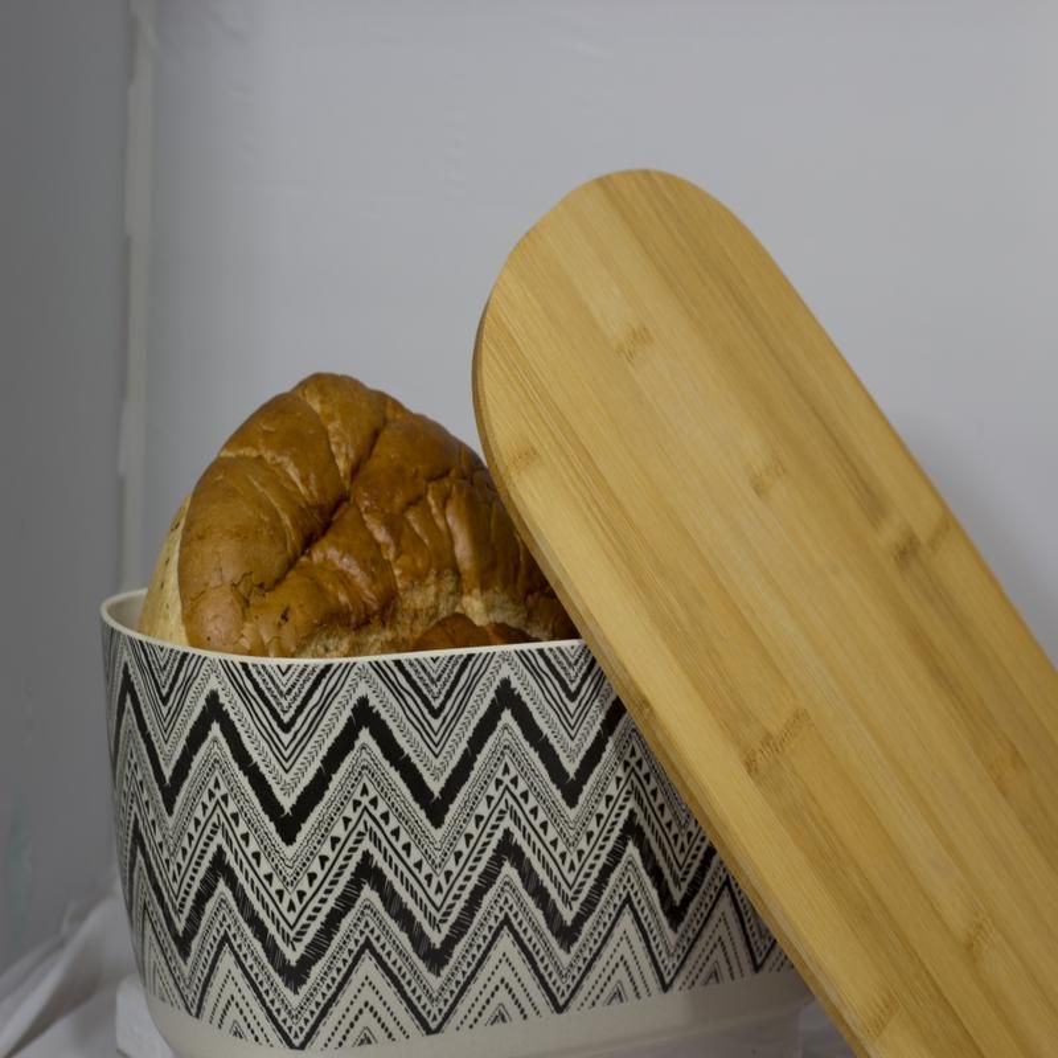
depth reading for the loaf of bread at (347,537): 798 mm
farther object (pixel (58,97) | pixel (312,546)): pixel (58,97)
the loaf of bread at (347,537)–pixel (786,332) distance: 182 mm
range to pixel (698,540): 774 mm
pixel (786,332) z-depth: 844 mm
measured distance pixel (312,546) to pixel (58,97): 358 mm
